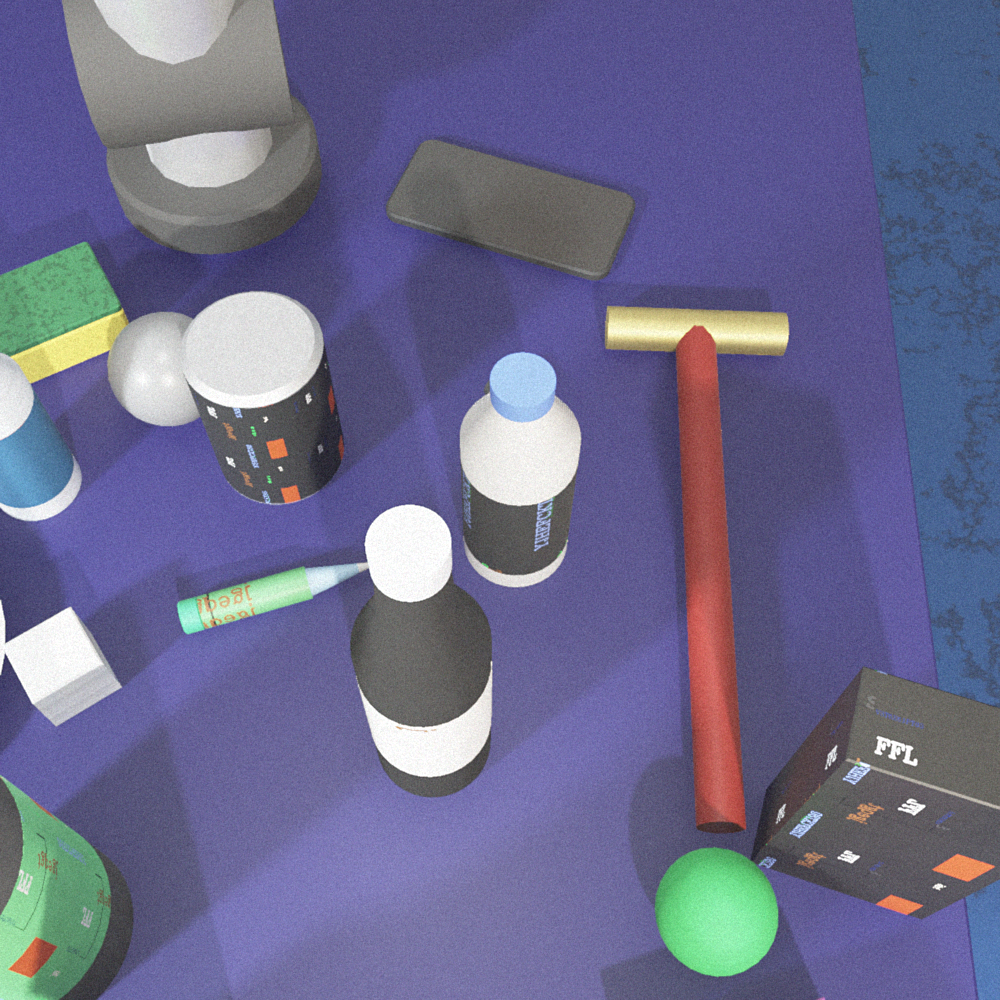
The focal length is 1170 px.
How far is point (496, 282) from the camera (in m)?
0.762
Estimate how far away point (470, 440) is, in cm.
56.3
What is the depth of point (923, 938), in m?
0.569
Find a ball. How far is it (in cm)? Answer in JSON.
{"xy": [716, 911], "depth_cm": 52.0}
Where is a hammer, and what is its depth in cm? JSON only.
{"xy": [705, 529], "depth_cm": 64.7}
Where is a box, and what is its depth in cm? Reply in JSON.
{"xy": [890, 798], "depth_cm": 44.7}
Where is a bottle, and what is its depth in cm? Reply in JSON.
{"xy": [422, 658], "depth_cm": 45.8}
